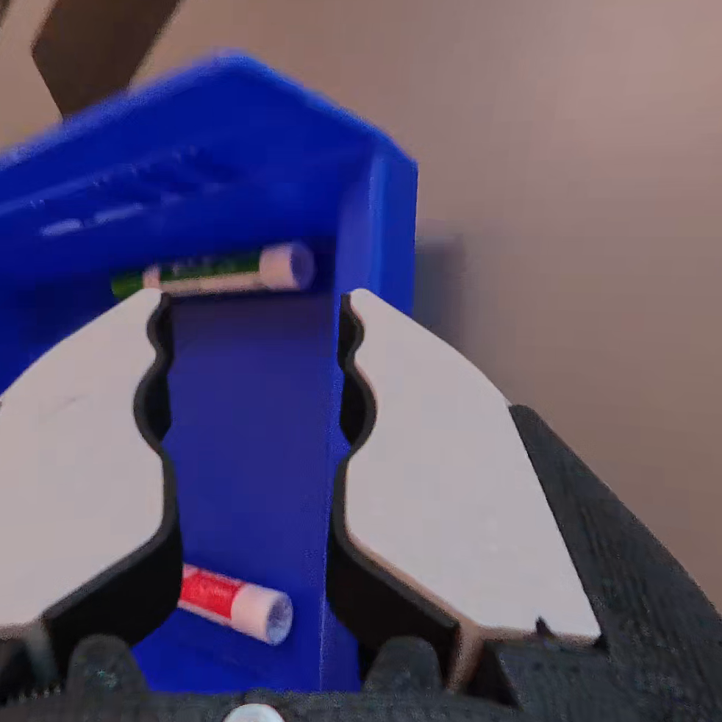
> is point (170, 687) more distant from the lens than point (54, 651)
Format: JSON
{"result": true}
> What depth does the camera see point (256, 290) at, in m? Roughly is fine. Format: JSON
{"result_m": 0.26}
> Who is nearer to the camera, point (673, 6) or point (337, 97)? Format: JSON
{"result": "point (673, 6)"}
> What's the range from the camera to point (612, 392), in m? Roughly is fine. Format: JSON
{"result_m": 0.19}
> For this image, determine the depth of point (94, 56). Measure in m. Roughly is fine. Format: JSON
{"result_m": 0.35}
